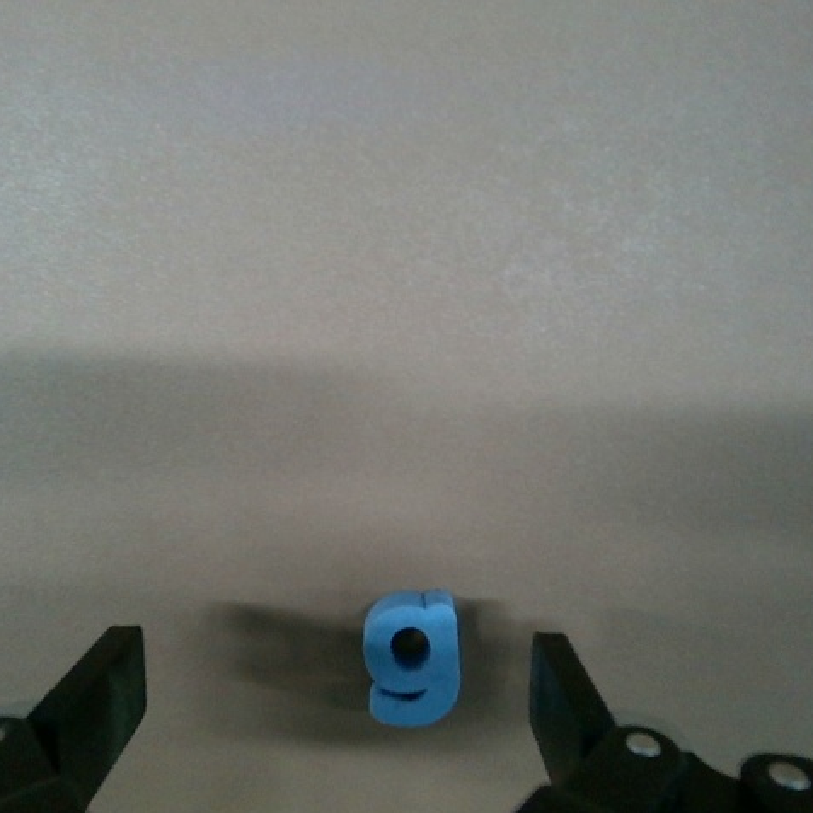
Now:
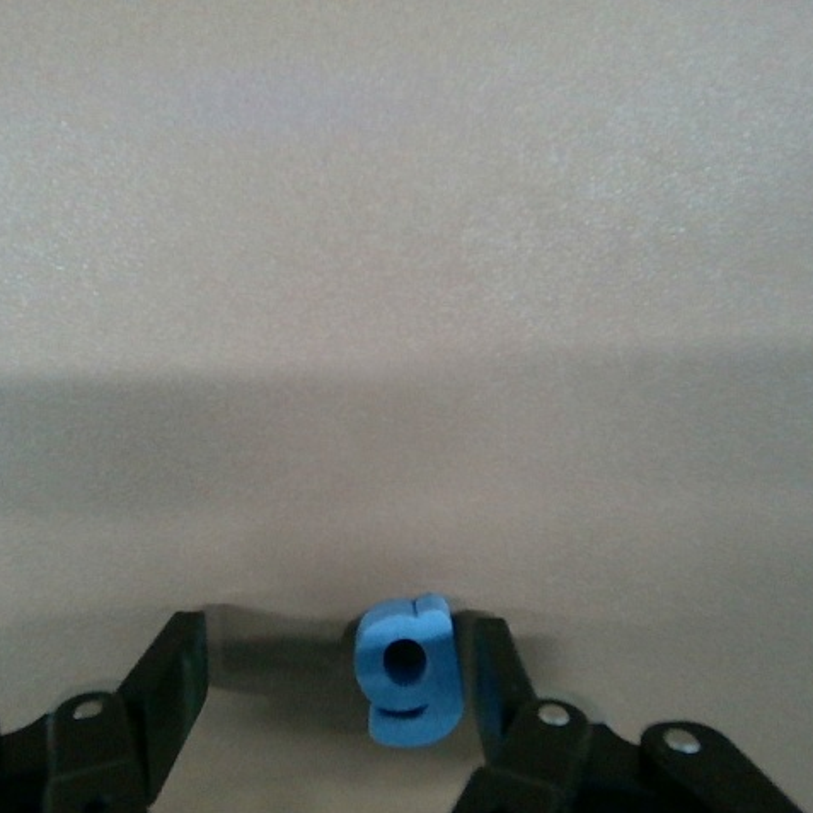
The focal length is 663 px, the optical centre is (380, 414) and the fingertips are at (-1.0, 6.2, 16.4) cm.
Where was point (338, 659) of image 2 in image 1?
[337, 637]
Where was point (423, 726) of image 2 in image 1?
[422, 708]
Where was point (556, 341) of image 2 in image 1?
[574, 371]
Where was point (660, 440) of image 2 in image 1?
[661, 473]
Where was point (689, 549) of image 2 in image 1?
[675, 573]
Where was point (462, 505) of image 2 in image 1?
[468, 505]
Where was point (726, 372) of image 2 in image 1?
[727, 419]
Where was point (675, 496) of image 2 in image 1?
[669, 525]
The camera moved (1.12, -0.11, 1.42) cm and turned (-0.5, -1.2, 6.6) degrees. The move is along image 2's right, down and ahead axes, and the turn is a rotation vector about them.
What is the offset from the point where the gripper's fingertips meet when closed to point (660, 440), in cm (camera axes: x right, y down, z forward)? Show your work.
Same point in image 1: (661, 473)
Lens distortion: small
Corrected for the turn = (661, 473) rotated by (0.5, 1.2, -6.6) degrees = (682, 434)
Shift in x = 682 - 660 = 22 px
Pixels from centre = 682 - 380 = 302 px
Depth = (focal length * move right - pixels from centre * move ahead) / shift = (663 * 1.12 - 302 * 1.42) / 22 = (742.56 - 428.84) / 22 = 313.72 / 22 = 14.3 cm
Right of the camera = (x - centre x) * depth / focal length = (660 - 380) * 14.3 / 663 = 6.0 cm
Down from the camera = (y - centre y) * depth / focal length = (440 - 414) * 14.3 / 663 = 0.6 cm
Offset = (right, down, depth) - fingertips = (6.0, 0.6, 14.3) - (-1.0, 6.2, 16.4) = (7.0, -5.6, -2.1) cm
Would the fingertips close on that exact spot? no
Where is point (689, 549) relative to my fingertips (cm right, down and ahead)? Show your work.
Same point in image 1: (675, 573)
Lens distortion: small
Corrected for the turn = (675, 573) rotated by (0.5, 1.2, -6.6) degrees = (707, 532)
Shift in x = 707 - 689 = 18 px
Pixels from centre = 707 - 380 = 327 px
Depth = (focal length * move right - pixels from centre * move ahead) / shift = (663 * 1.12 - 327 * 1.42) / 18 = (742.56 - 464.34) / 18 = 278.22 / 18 = 15.5 cm
Right of the camera = (x - centre x) * depth / focal length = (689 - 380) * 15.5 / 663 = 7.2 cm
Down from the camera = (y - centre y) * depth / focal length = (549 - 414) * 15.5 / 663 = 3.2 cm
Offset = (right, down, depth) - fingertips = (7.2, 3.2, 15.5) - (-1.0, 6.2, 16.4) = (8.2, -3.0, -0.9) cm
Would the fingertips close on that exact spot? no
